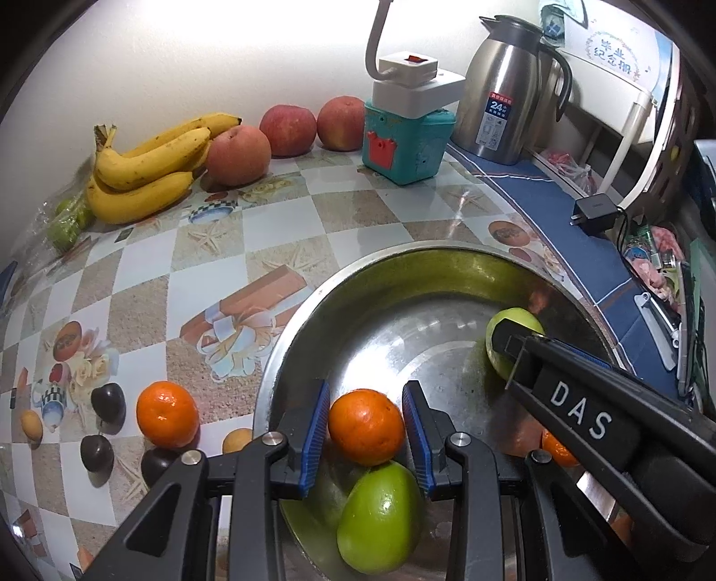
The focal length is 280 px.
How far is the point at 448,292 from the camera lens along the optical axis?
185mm

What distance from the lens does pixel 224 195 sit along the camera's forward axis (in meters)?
0.24

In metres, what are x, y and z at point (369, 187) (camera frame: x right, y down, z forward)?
(0.007, -0.133, 0.264)

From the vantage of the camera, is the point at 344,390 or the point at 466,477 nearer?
the point at 466,477

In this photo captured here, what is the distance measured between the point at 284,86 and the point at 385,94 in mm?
202

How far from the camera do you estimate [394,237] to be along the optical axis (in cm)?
22.0

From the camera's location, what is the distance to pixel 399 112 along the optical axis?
0.19m

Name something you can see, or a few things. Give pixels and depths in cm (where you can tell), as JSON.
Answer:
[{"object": "teal box", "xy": [407, 143], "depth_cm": 22.8}, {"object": "steel kettle", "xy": [505, 85]}, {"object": "green fruit", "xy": [380, 521], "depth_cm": 8.7}, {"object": "orange", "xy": [365, 425], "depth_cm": 10.8}, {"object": "steel bowl", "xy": [312, 313], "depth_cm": 13.9}]

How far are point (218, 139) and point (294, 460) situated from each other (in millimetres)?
302

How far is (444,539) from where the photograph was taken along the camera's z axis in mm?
106

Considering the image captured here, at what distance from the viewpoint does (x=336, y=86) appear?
0.973 ft

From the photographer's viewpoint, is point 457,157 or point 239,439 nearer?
point 239,439

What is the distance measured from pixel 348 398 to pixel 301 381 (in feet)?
0.09

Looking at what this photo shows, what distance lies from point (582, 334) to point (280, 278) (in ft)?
0.75

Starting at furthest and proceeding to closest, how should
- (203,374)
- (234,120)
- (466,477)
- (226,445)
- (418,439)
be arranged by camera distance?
(234,120) → (203,374) → (226,445) → (418,439) → (466,477)

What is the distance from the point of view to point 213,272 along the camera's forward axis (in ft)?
0.61

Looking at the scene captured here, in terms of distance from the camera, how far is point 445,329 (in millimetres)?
178

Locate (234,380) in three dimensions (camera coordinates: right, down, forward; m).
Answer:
(-0.076, 0.039, 0.147)
